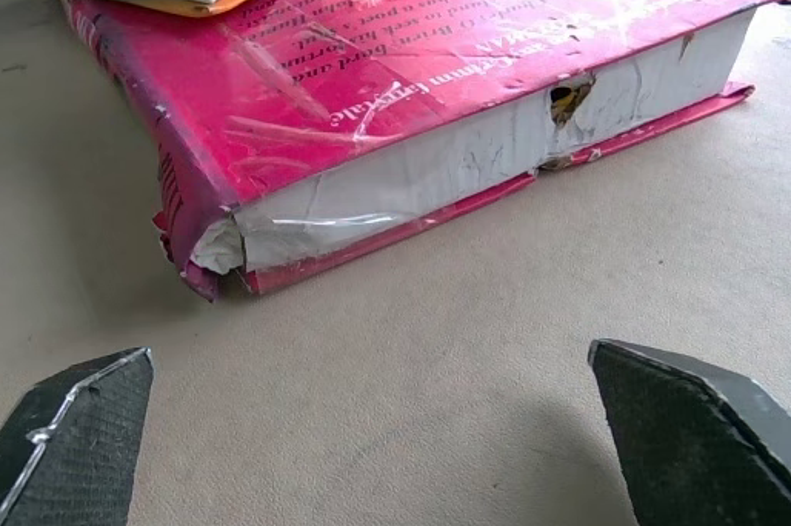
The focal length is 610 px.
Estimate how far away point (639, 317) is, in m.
0.119
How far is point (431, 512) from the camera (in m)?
0.097
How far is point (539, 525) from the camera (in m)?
0.094
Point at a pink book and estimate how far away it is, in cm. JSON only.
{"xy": [447, 113], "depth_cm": 12.3}
